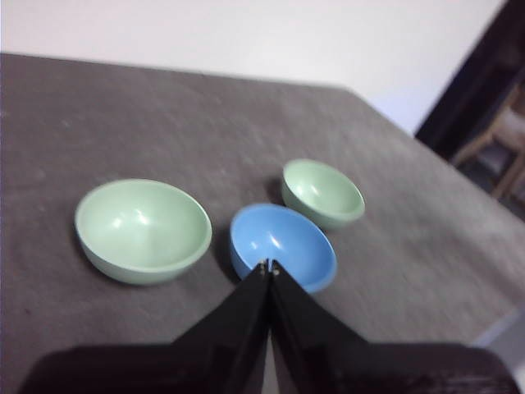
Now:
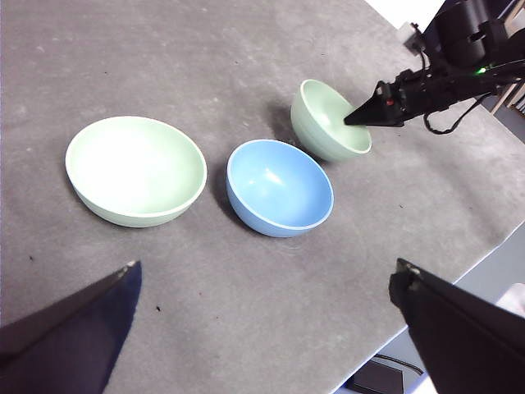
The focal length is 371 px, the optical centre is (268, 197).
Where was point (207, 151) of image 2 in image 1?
[213, 216]
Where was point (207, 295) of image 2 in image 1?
hidden
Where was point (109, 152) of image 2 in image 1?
[118, 212]
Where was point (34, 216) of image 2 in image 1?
[38, 270]
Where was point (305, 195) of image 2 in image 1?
[307, 260]
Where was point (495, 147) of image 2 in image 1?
[496, 225]
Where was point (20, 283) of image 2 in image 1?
[14, 336]
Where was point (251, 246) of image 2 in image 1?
hidden
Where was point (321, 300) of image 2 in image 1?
hidden
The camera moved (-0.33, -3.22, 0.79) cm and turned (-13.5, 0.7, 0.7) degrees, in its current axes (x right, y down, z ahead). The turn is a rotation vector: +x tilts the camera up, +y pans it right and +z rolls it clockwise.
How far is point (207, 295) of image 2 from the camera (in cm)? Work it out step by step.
Same point in image 1: hidden, so can't triangulate
Depth by eye ≈ 38.7 cm
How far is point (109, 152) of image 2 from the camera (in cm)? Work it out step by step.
Same point in image 1: (118, 212)
Lens distortion: small
Corrected for the turn = (118, 212) rotated by (13.5, -0.7, -0.7) degrees = (110, 125)
Shift in y = 125 - 152 = -27 px
Pixels from centre = 125 - 197 = -72 px
Depth = (focal length · move down - pixels from centre · move ahead) / shift = (371 · (-3.22) - (-72) · 0.79) / (-27) = (-1194.62 - (-56.88)) / (-27) = -1137.74 / (-27) = 42.1 cm
